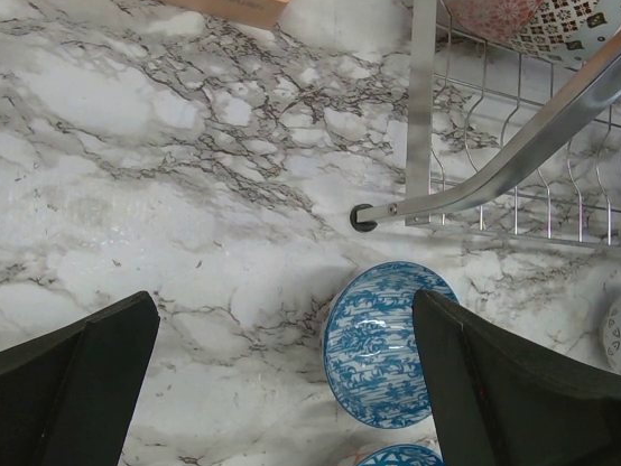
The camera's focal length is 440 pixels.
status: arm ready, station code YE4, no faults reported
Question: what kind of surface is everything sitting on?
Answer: a white and grey marble-look surface

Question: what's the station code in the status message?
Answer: the station code is YE4.

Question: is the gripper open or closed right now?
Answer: the gripper is open.

Question: Tell me if the surface at (107, 458) is beyond 24 centimetres from the camera. (yes/no)
Answer: No.

Question: How far off is the blue bowl seen at (379, 342) from whoever took this picture? Answer in centimeters. Leave out the unit.
Answer: 36

Question: depth of the surface at (478, 132)
Answer in centimeters. Leave out the unit.
Answer: 42

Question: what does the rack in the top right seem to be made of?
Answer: silvery metal, with thin wires

